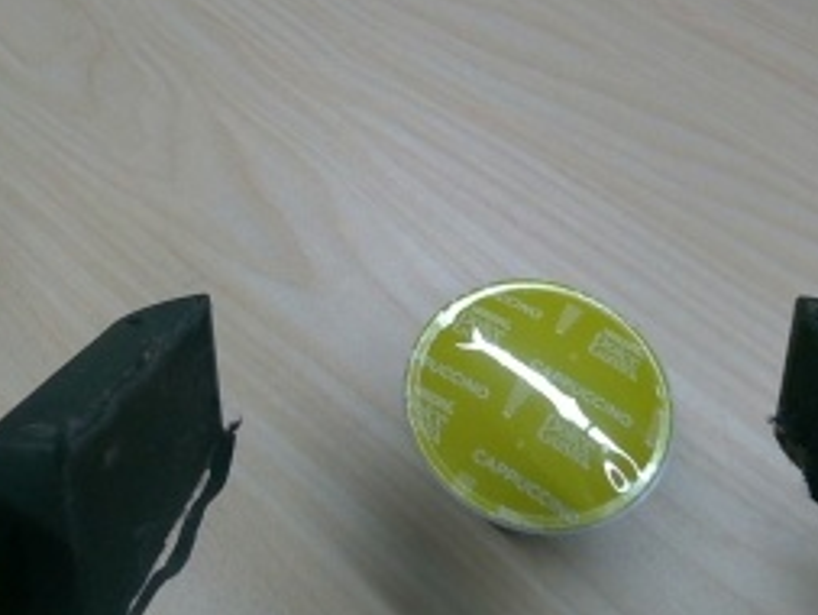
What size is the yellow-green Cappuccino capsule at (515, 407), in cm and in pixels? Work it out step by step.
Real span ≈ 5.2 cm
Endpoints: (409, 407), (670, 407)
Apparent span = 670 - 409 = 261 px
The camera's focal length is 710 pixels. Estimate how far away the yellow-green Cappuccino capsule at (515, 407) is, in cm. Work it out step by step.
Distance from the camera = focal length * real span / apparent span = 710 * 5.2 / 261 = 14.1 cm
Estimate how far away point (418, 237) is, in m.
0.201
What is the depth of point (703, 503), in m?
0.164
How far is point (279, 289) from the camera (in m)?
0.189
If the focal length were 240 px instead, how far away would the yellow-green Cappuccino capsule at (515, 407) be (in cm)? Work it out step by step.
Distance from the camera = focal length * real span / apparent span = 240 * 5.2 / 261 = 4.8 cm
